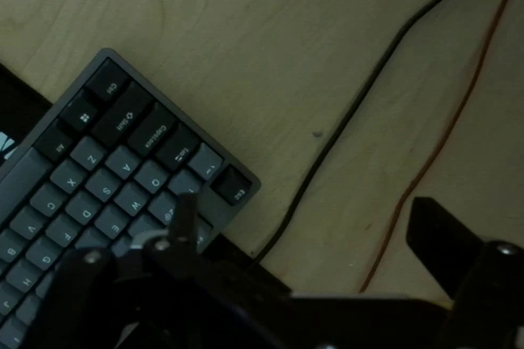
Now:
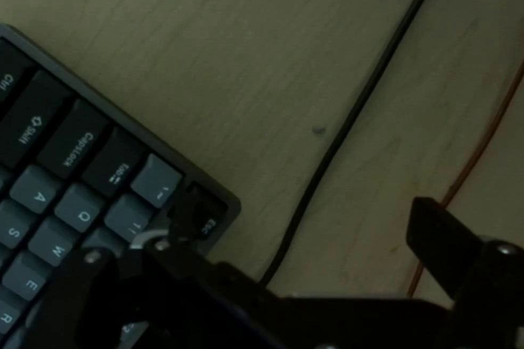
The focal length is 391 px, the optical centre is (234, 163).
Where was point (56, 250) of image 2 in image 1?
[134, 204]
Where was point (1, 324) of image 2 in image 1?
hidden
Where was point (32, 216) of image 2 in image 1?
[119, 180]
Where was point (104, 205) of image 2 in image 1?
[169, 176]
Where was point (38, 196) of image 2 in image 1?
[125, 166]
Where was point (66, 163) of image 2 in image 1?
[146, 145]
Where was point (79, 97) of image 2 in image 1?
[156, 100]
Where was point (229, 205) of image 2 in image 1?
[252, 182]
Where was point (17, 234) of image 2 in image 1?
[108, 192]
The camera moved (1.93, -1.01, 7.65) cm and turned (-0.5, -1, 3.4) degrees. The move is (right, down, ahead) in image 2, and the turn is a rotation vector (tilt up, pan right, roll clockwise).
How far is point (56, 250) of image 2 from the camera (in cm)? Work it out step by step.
In image 1: (134, 204)
Lens distortion: small
Corrected for the turn = (134, 204) rotated by (0.5, 1, -3.4) degrees = (144, 206)
Disparity in x = 144 - 56 = 88 px
Pixels from centre = 144 - 234 = -90 px
Depth = (focal length * move right - pixels from centre * move ahead) / disparity = (391 * 1.93 - (-90) * 7.65) / 88 = (754.63 - (-688.5)) / 88 = 1443.13 / 88 = 16.4 cm
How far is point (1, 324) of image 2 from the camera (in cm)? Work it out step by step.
In image 1: hidden, so can't triangulate
Depth by eye ~ 16.9 cm
